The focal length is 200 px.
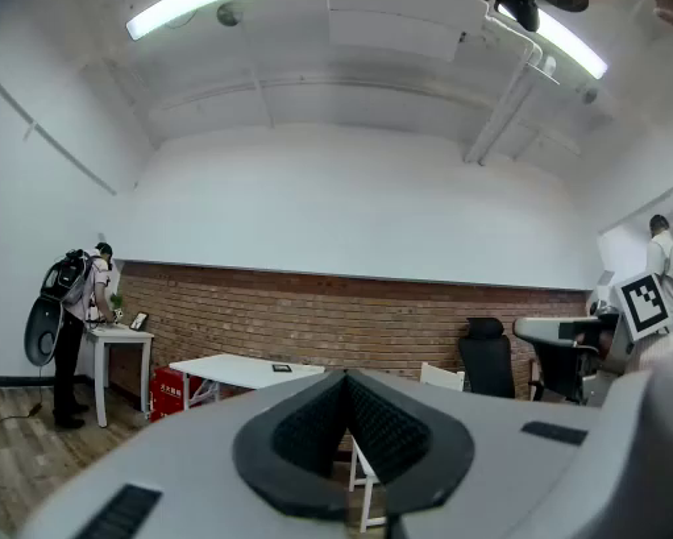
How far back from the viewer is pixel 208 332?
1446 millimetres

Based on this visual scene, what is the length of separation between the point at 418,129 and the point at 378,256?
155.0 cm

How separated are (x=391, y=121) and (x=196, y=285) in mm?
2485

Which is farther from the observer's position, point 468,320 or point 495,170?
point 495,170

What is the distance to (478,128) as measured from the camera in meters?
1.572

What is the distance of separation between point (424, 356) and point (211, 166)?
265.5 cm

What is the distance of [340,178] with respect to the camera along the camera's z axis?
1.646m

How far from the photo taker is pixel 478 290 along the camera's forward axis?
150.3 cm

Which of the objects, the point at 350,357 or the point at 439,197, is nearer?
the point at 350,357

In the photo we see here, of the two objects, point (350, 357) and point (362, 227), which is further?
point (362, 227)

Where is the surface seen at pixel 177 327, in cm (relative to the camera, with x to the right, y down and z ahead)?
(-140.8, 51.3, 145.5)

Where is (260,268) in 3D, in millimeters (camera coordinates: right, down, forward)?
(-578, -9, 1451)

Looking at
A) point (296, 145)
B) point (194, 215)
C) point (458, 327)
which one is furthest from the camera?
point (296, 145)

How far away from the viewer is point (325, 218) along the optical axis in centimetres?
154.2

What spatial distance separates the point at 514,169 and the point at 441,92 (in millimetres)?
1304

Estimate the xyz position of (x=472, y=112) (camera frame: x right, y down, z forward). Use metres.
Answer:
(1.346, -1.574, 1.428)

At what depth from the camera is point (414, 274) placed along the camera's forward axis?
4.654ft

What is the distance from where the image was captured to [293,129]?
1845mm

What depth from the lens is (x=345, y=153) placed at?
1.729m

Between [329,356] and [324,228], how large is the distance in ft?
3.174

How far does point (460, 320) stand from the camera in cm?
143.8

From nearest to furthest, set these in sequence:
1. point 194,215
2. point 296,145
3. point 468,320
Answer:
point 468,320
point 194,215
point 296,145

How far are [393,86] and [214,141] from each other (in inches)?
78.47
